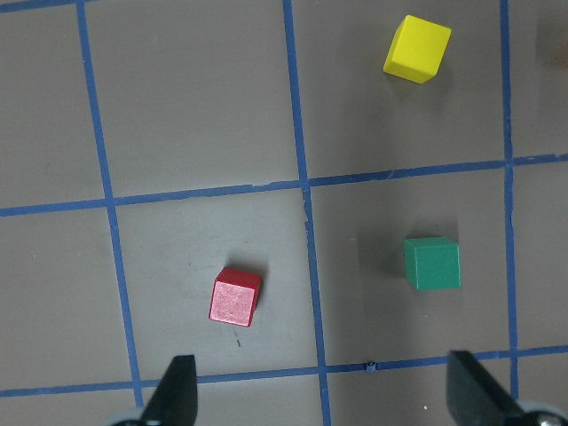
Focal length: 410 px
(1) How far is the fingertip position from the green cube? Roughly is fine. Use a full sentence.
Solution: Right now, the green cube is 32 cm from the gripper tips.
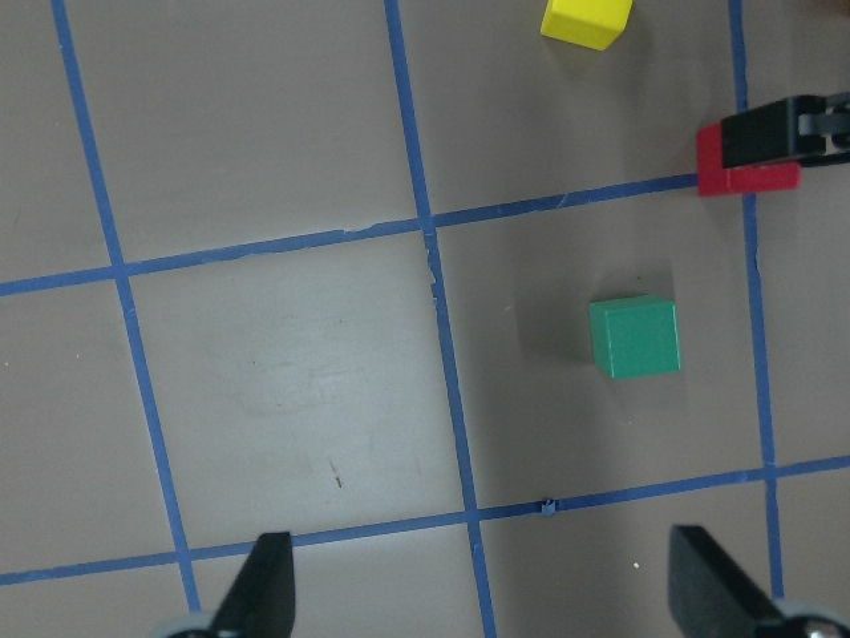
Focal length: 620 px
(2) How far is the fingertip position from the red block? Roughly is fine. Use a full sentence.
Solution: Right now, the red block is 36 cm from the gripper tips.
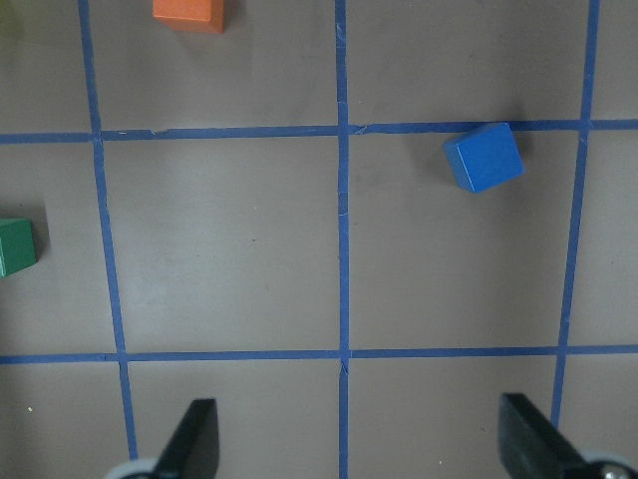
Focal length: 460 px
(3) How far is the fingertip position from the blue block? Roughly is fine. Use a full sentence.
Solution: Right now, the blue block is 31 cm from the gripper tips.
